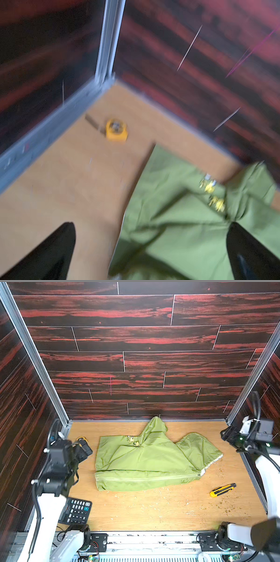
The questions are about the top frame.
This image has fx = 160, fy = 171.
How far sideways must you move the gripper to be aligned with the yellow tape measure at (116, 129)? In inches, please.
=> left by 3.4 in
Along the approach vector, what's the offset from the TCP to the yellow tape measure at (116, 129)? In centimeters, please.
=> approx. 35.4 cm
